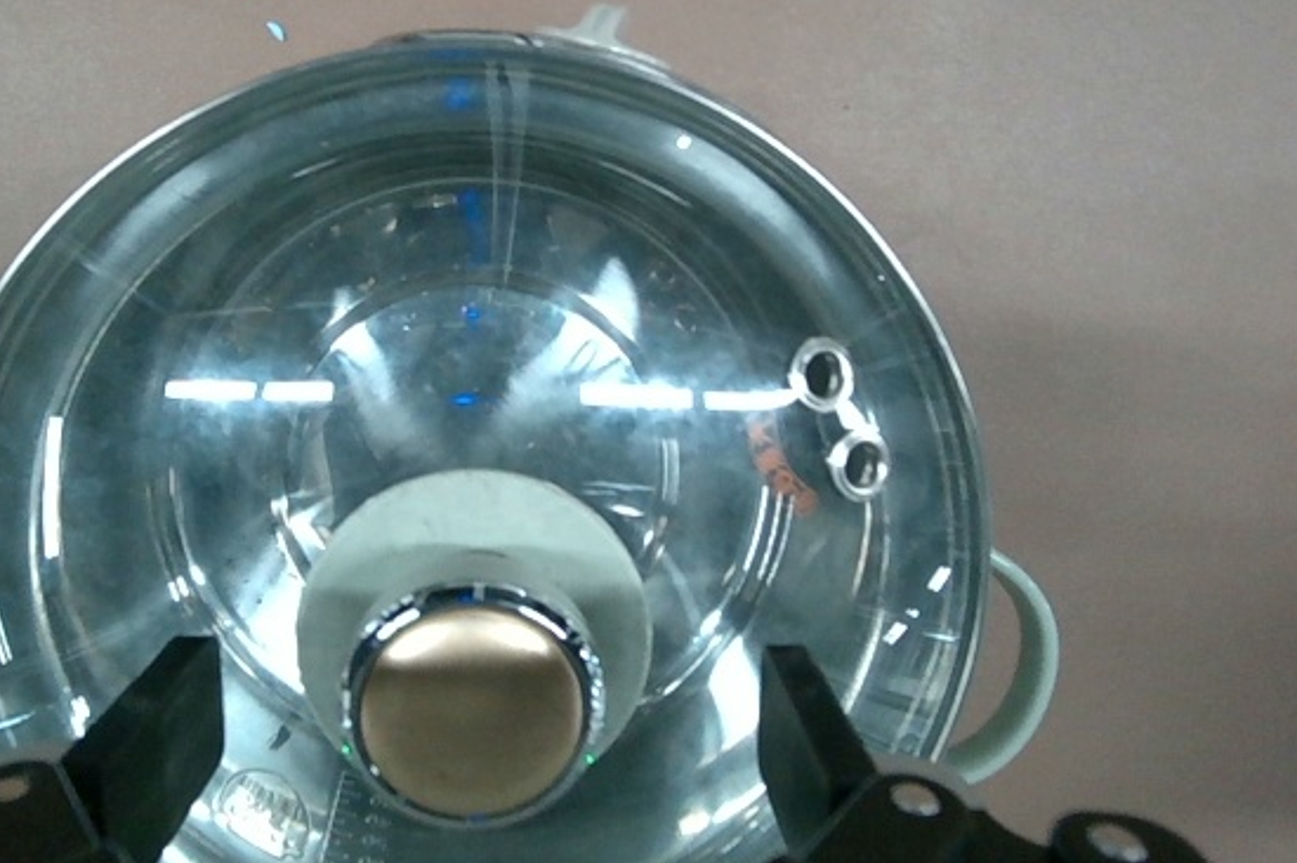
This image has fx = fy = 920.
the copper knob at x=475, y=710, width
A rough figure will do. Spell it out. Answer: four centimetres
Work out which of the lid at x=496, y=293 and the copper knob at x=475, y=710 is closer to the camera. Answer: the copper knob
